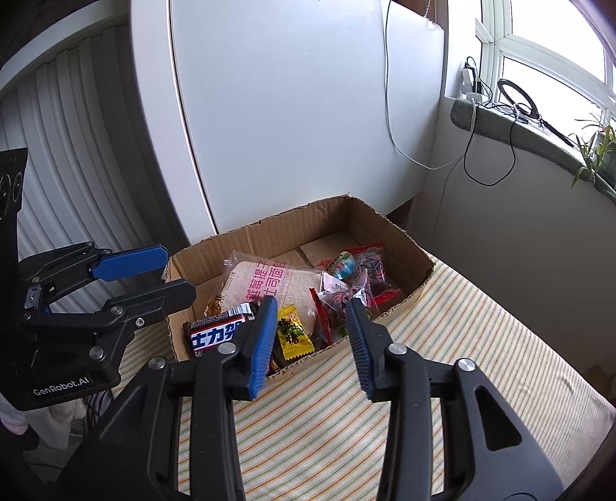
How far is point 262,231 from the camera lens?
0.290 m

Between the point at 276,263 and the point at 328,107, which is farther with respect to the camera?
the point at 328,107

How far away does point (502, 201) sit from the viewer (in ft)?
1.502

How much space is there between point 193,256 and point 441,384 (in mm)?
270

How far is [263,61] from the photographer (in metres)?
0.208

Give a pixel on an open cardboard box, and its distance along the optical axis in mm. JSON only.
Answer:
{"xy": [270, 233], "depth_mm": 298}

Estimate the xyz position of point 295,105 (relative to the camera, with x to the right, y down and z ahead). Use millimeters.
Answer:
(-18, -179, 270)

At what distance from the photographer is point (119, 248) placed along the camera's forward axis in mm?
319

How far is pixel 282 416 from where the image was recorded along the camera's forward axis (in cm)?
17.3

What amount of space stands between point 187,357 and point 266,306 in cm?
13.2

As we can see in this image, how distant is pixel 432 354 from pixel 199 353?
9.11 inches

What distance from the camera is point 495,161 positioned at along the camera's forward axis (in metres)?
0.435

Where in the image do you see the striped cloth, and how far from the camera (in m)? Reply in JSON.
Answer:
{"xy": [462, 347], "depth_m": 0.208}

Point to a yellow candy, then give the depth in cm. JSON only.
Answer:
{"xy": [293, 335], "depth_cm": 19.5}

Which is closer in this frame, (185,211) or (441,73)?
(185,211)

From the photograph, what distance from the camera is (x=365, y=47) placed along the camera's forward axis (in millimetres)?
271

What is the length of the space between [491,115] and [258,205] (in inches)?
22.97

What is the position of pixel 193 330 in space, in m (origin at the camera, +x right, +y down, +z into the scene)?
(-0.104, 0.077, 0.185)

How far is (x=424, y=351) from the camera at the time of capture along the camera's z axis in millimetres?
212
